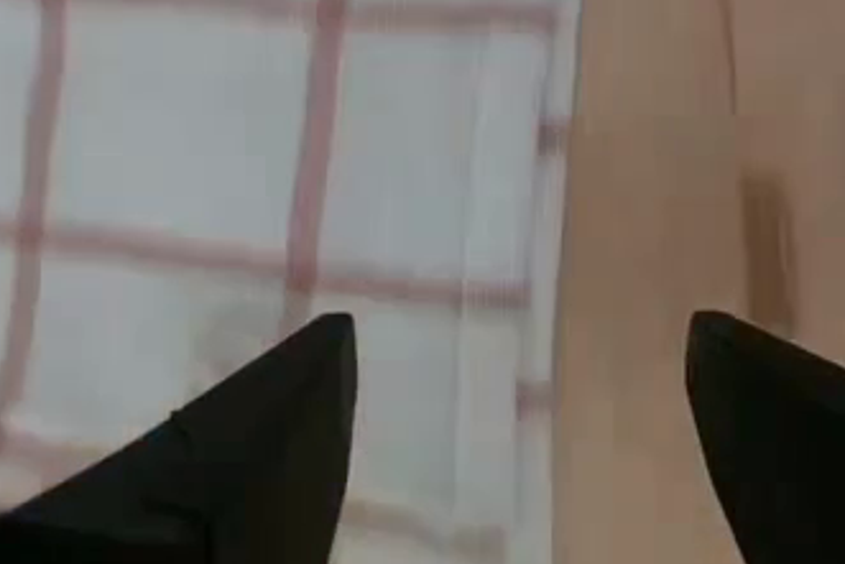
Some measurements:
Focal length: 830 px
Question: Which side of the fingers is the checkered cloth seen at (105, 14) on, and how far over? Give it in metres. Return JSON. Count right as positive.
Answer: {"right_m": -0.093}

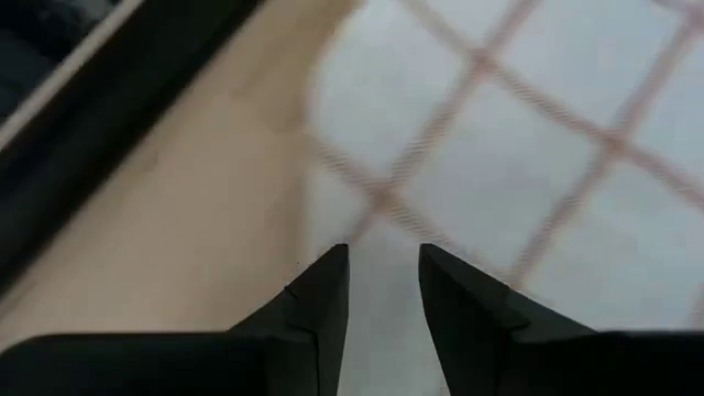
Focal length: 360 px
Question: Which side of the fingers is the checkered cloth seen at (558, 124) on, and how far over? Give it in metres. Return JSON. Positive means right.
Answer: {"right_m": 0.068}

